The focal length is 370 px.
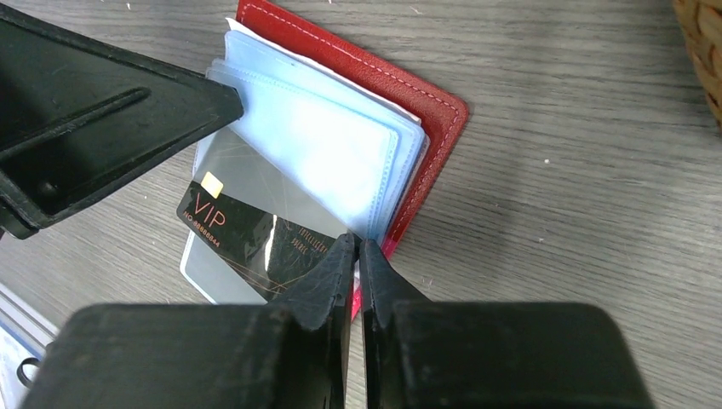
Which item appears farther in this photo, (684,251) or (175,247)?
(175,247)

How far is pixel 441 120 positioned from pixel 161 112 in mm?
101

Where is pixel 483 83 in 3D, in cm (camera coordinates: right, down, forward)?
(3.9, -4.0, 11.9)

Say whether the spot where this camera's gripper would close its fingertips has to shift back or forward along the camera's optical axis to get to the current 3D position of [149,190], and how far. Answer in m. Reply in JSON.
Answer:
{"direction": "forward", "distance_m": 0.077}

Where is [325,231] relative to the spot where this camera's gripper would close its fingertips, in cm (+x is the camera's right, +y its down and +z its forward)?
(-1.2, -0.6, 0.4)

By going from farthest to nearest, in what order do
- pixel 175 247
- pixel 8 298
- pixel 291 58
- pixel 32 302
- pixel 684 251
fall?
pixel 8 298 > pixel 32 302 > pixel 175 247 > pixel 291 58 > pixel 684 251

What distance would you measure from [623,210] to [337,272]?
3.41 inches

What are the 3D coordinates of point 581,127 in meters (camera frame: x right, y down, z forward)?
(0.065, -0.023, 0.108)

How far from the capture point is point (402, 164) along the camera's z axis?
131 millimetres

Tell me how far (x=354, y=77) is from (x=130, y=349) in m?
0.123

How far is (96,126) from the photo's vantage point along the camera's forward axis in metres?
0.121

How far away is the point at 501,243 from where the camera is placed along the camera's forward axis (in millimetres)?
128

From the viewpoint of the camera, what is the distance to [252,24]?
0.506 ft

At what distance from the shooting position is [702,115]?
95 millimetres

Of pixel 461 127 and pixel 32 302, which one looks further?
pixel 32 302

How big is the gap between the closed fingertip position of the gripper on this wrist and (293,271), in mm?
33

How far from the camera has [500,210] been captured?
0.126m

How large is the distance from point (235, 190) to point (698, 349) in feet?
0.579

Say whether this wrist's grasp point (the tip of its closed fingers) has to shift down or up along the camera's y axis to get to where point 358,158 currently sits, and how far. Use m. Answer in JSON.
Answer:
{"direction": "up", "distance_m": 0.035}

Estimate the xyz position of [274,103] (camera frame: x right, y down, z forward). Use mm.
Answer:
(-36, -42, 151)

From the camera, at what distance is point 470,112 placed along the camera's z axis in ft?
0.403

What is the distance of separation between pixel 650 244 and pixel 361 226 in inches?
3.68

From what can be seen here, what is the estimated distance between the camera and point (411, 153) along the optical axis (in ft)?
0.423

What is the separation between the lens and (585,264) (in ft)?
0.384

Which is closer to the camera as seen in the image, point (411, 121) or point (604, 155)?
point (604, 155)

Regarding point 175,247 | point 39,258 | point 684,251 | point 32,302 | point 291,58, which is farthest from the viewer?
point 32,302

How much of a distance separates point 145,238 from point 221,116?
0.141 metres
